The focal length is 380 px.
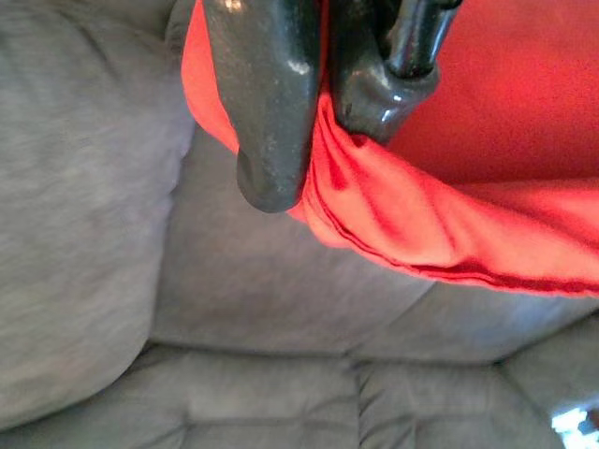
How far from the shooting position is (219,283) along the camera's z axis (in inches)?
23.20

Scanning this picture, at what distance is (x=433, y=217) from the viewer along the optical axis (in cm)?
6.4

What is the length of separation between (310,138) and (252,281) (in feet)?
1.816

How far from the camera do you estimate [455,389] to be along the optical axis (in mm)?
925

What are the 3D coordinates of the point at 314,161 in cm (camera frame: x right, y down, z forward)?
(0.2, -1.1, 6.9)

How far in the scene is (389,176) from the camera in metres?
0.060

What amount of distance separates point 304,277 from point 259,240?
109 millimetres

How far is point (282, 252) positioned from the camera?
0.597m

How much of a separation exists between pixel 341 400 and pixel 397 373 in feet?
0.500

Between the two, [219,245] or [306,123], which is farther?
[219,245]

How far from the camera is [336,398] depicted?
2.850 ft

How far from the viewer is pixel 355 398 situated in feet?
2.908

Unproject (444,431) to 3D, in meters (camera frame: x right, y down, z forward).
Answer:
(0.338, 0.499, 0.887)

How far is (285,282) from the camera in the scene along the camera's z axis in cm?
61.9

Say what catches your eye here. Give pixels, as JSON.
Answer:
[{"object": "red cloth", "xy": [393, 215]}]

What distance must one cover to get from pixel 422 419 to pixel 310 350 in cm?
34.7

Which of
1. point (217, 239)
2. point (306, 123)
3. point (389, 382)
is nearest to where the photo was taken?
point (306, 123)

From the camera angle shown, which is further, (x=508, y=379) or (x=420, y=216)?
(x=508, y=379)
